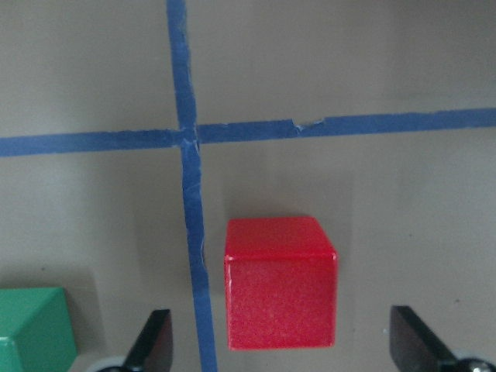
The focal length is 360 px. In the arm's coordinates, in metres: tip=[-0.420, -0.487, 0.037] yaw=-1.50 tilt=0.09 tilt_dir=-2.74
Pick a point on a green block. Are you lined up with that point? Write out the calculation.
Green block: pixel (36, 339)
Going straight down, the gripper lands at: (277, 316)
Offset right in the picture ≈ -0.119 m
Offset up in the picture ≈ -0.018 m
Picture right, in the arm's axes = (cos(yaw), sin(yaw)) = (cos(-1.50), sin(-1.50)) = (0.071, -0.997)
Picture up, in the arm's axes = (-sin(yaw), cos(yaw)) = (0.997, 0.071)
Move = offset right · picture right + offset up · picture up = -0.119 · (0.071, -0.997) + (-0.018) · (0.997, 0.071) = (-0.026, 0.117) m
Goal = tip + move = (-0.420, -0.487) + (-0.026, 0.117) = (-0.446, -0.370) m
Distance to move = √((-0.026)² + 0.117²) = 0.120 m
Lined up (within 0.02 m)? 0.120 ≥ 0.02, so no
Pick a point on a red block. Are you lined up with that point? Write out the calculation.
Red block: pixel (280, 260)
Going straight down, the gripper lands at: (277, 316)
Offset right in the picture ≈ 0.001 m
Offset up in the picture ≈ 0.028 m
Picture right, in the arm's axes = (cos(yaw), sin(yaw)) = (cos(-1.50), sin(-1.50)) = (0.071, -0.997)
Picture up, in the arm's axes = (-sin(yaw), cos(yaw)) = (0.997, 0.071)
Move = offset right · picture right + offset up · picture up = 0.001 · (0.071, -0.997) + 0.028 · (0.997, 0.071) = (0.028, 0.001) m
Goal = tip + move = (-0.420, -0.487) + (0.028, 0.001) = (-0.392, -0.486) m
Distance to move = √(0.028² + 0.001²) = 0.028 m
Lined up (within 0.02 m)? 0.028 ≥ 0.02, so no
